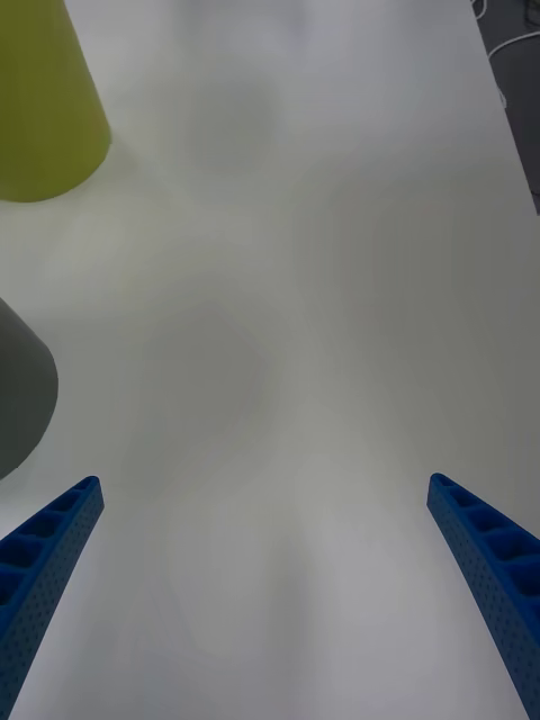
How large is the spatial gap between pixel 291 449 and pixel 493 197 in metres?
0.31

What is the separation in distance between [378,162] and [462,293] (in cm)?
17.0

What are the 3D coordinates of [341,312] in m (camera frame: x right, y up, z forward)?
(0.064, 0.044, 0.385)

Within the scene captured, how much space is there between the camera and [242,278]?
40.8 centimetres

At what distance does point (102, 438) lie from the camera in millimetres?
358

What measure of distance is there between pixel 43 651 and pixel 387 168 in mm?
505

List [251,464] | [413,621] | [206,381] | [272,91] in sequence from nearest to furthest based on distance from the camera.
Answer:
[413,621] < [251,464] < [206,381] < [272,91]

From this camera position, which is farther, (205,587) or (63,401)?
(63,401)

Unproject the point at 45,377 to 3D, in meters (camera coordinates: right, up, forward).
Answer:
(-0.186, -0.013, 0.367)

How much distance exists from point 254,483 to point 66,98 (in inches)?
15.54

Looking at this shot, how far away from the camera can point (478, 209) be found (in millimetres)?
416

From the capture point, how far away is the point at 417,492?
0.32 metres

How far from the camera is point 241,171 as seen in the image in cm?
46.2

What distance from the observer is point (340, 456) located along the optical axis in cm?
33.5

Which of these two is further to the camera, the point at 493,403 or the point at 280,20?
the point at 280,20

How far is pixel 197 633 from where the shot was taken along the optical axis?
0.970ft

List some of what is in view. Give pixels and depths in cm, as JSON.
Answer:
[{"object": "green bin", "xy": [46, 107], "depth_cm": 40.1}]

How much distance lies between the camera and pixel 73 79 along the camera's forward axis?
0.42 metres
